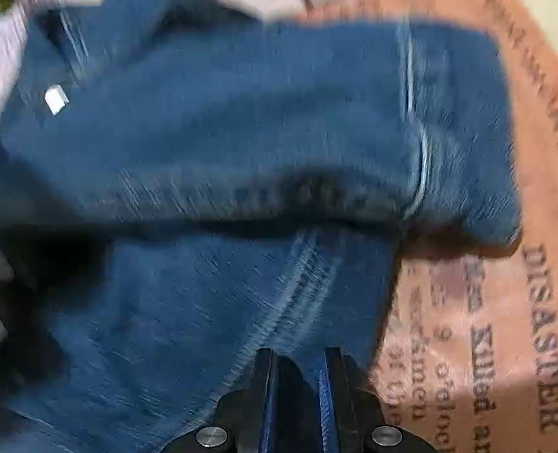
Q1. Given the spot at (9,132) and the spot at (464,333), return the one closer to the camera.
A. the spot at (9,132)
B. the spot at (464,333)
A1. B

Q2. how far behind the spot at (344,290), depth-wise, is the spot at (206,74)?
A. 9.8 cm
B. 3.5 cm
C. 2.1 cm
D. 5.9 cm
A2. B

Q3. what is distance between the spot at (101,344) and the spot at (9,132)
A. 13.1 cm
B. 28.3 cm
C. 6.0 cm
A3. B

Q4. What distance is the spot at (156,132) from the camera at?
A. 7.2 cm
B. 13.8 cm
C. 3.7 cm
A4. B

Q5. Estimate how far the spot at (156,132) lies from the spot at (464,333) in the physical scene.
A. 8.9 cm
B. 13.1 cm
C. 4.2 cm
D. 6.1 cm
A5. B

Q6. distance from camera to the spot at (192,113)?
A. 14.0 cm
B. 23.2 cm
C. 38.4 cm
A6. A

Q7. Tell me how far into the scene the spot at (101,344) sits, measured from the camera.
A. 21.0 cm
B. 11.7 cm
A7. B

